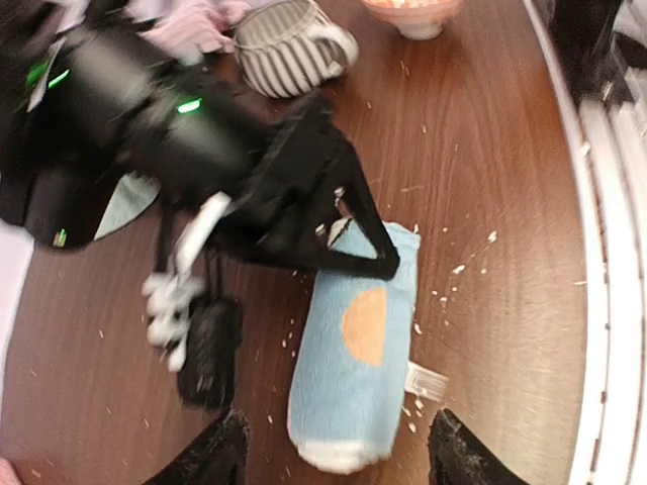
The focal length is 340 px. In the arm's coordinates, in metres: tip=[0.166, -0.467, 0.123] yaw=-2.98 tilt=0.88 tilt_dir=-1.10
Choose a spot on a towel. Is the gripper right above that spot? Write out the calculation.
Towel: pixel (347, 393)
Going straight down, the gripper lands at: (390, 410)
Error right in the image ≈ -0.018 m
Error up in the image ≈ 0.010 m
Image right, in the arm's axes = (cos(yaw), sin(yaw)) = (cos(-2.98), sin(-2.98)) = (-0.987, -0.161)
Image up, in the arm's axes = (-sin(yaw), cos(yaw)) = (0.161, -0.987)
Move = error right × image right + error up × image up = -0.018 × (-0.987, -0.161) + 0.010 × (0.161, -0.987) = (0.019, -0.007) m
Target = tip + move = (0.166, -0.467) + (0.019, -0.007) = (0.185, -0.474) m
Length of the move = √(0.019² + (-0.007)²) = 0.02025 m
Lined up (within 0.02 m)? 0.02025 ≥ 0.02, so no
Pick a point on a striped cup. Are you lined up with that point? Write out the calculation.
Striped cup: pixel (290, 47)
Going straight down, the gripper lands at: (390, 410)
Error right in the image ≈ -0.058 m
Error up in the image ≈ 0.271 m
Image right, in the arm's axes = (cos(yaw), sin(yaw)) = (cos(-2.98), sin(-2.98)) = (-0.987, -0.161)
Image up, in the arm's axes = (-sin(yaw), cos(yaw)) = (0.161, -0.987)
Move = error right × image right + error up × image up = -0.058 × (-0.987, -0.161) + 0.271 × (0.161, -0.987) = (0.101, -0.258) m
Target = tip + move = (0.166, -0.467) + (0.101, -0.258) = (0.267, -0.725) m
Length of the move = √(0.101² + (-0.258)²) = 0.277 m
Lined up (within 0.02 m)? 0.277 ≥ 0.02, so no
